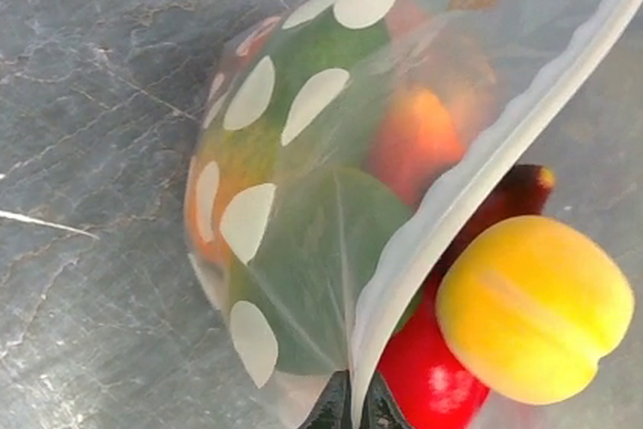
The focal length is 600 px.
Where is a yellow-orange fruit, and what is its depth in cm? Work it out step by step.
Location: (533, 303)
Edge pixels: (478, 377), (588, 239)
Apparent size = sqrt((588 - 478)**2 + (377 - 239)**2) = 176 px
Physical size ~ 5.9 cm
Depth = focal length * physical size / apparent size = 600 * 5.9 / 176 = 20.1 cm
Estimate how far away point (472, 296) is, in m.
0.19
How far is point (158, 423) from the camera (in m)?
0.32
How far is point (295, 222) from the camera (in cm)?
17.9
